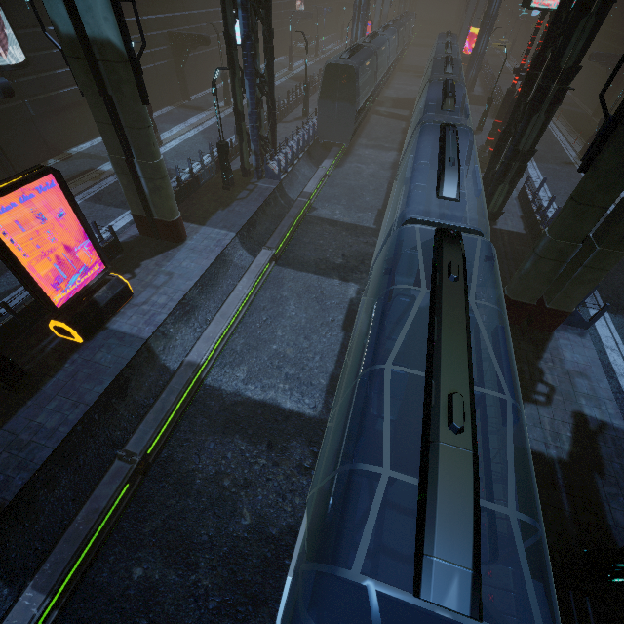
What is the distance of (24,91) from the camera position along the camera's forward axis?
17.7m

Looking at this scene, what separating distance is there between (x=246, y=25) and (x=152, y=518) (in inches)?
750

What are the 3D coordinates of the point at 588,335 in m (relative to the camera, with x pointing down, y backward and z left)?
(0.88, -11.52, -10.21)

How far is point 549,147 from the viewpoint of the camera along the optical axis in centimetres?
2497

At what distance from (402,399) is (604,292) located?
1345cm

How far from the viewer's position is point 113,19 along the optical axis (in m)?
8.87

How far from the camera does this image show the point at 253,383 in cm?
1085

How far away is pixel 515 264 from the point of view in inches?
563

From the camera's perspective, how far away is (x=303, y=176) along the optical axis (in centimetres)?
2133

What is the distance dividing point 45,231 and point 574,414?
2207cm

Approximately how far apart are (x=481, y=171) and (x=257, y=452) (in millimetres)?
22539

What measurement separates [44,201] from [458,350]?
2104cm

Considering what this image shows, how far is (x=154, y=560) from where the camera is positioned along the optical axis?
7527 mm

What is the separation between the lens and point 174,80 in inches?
1115

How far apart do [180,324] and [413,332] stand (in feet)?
28.3

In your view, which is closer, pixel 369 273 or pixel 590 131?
pixel 369 273

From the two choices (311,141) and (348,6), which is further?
(348,6)

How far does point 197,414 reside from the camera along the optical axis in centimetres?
1002

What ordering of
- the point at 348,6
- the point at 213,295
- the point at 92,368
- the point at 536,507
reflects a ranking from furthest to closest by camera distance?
1. the point at 348,6
2. the point at 213,295
3. the point at 92,368
4. the point at 536,507

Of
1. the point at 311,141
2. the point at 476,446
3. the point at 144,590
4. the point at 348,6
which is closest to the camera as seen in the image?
the point at 476,446

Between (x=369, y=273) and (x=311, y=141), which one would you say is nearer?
(x=369, y=273)

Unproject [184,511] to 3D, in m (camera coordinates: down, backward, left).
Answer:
(5.26, -8.23, 3.35)

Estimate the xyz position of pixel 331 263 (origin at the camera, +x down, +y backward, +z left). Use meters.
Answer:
(-2.40, -15.54, -1.00)
